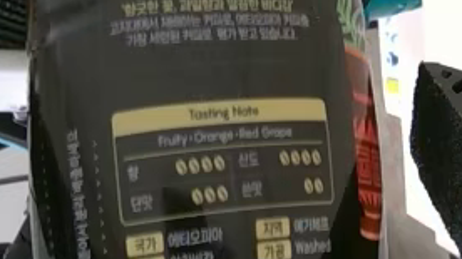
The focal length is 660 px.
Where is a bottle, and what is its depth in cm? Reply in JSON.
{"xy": [210, 253], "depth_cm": 9.6}
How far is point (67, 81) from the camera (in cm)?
9.0
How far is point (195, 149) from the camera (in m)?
0.097
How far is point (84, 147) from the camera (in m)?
0.089
